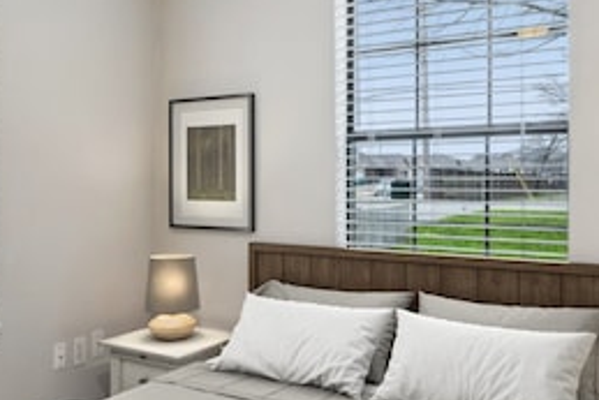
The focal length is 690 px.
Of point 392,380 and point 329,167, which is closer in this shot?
point 392,380

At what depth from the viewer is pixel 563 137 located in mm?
2955

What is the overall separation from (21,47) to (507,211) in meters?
2.21

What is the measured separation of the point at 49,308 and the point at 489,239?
6.48 feet

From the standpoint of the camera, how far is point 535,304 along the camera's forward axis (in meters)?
2.90

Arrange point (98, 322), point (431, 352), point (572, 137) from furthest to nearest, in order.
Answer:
point (98, 322)
point (572, 137)
point (431, 352)

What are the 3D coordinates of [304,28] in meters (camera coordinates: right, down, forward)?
(0.00, -0.83, 3.38)

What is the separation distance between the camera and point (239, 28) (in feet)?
11.6

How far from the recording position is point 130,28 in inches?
142

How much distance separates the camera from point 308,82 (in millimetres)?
3371

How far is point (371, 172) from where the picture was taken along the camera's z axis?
3.32 meters

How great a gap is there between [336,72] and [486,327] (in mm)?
1348

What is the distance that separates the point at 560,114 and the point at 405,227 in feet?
2.53

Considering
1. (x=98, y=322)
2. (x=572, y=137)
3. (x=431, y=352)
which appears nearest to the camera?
(x=431, y=352)

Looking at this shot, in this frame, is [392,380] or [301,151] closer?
[392,380]

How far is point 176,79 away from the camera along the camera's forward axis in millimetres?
3736

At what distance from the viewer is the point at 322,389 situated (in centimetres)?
259

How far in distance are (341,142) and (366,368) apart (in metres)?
1.14

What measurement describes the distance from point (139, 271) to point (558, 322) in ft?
6.78

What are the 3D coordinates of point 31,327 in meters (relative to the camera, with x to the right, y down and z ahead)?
(-1.24, 0.59, 3.04)

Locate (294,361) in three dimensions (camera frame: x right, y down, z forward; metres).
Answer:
(-0.03, 0.60, 2.64)

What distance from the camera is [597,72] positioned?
9.37 feet

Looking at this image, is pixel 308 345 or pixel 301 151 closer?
pixel 308 345
